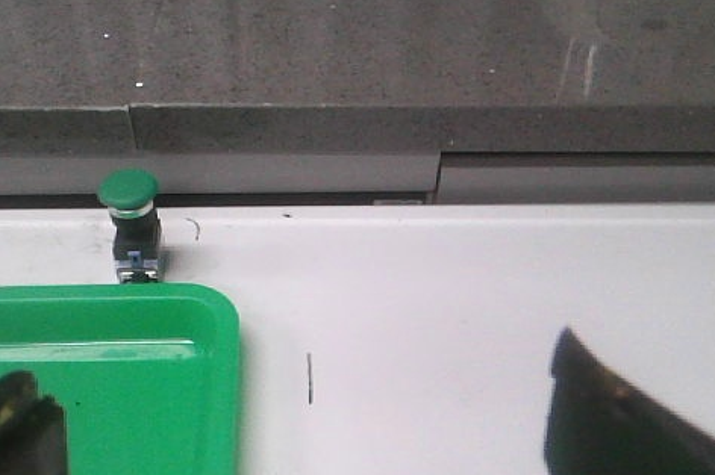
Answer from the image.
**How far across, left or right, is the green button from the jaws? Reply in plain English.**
10.7 cm to the left.

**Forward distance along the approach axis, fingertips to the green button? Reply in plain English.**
35.7 cm.

